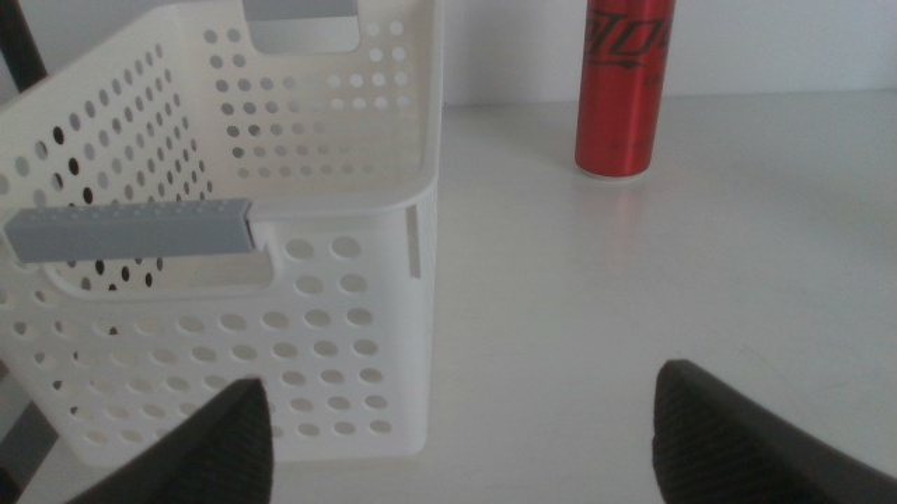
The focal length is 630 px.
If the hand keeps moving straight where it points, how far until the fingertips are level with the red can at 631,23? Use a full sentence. For the fingertips to be even with the red can at 631,23, the arm must advance 0.310 m.
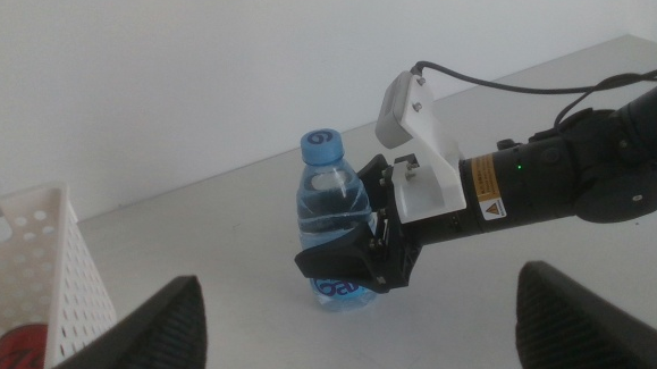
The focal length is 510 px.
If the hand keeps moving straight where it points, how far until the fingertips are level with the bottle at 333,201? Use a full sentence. For the fingertips to be even with the bottle at 333,201, the arm must advance 0.262 m.
